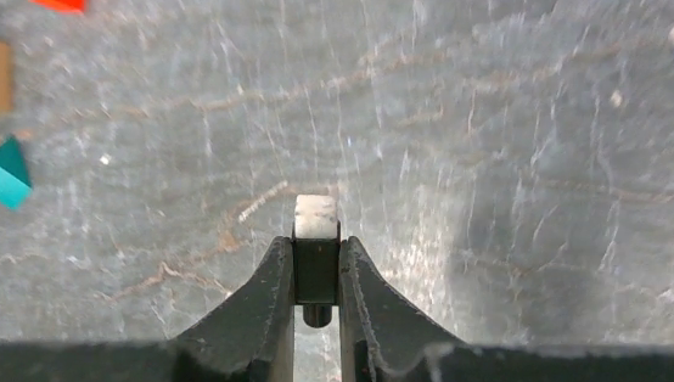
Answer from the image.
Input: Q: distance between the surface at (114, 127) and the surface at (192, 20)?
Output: Somewhere around 80 millimeters.
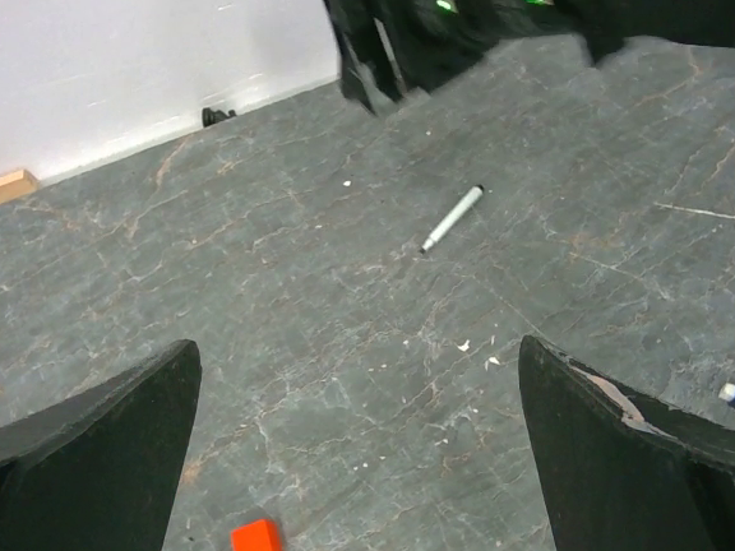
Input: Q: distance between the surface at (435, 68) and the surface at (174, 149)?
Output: Somewhere around 381 millimeters.
